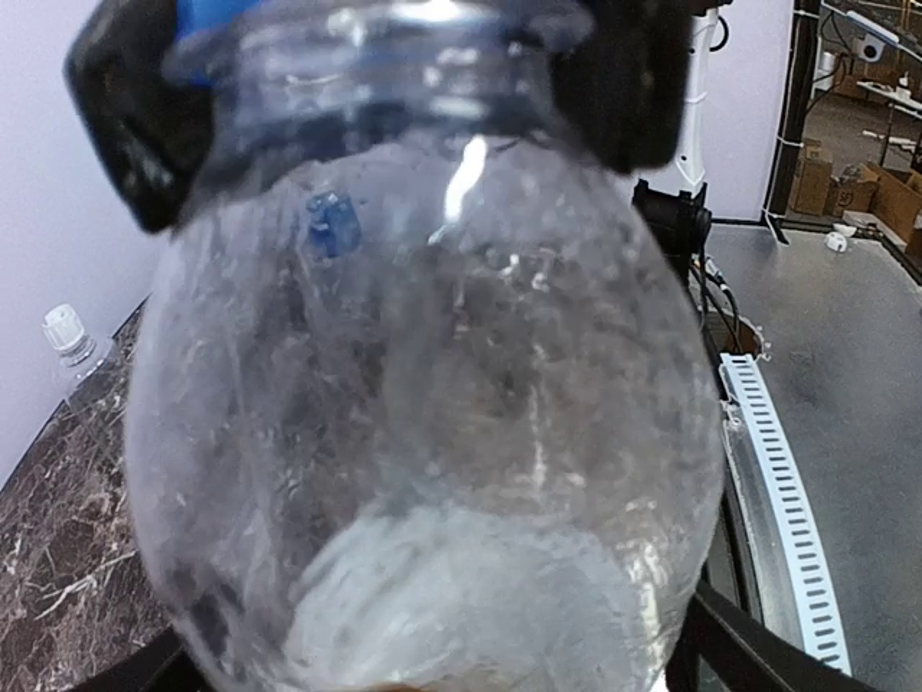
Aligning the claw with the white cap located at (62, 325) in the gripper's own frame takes 0.313 metres left and 0.024 metres down.
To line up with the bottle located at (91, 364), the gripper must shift left.
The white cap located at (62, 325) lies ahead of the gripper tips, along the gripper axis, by 0.228 metres.
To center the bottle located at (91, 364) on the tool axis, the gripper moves 0.299 metres left and 0.062 metres down.
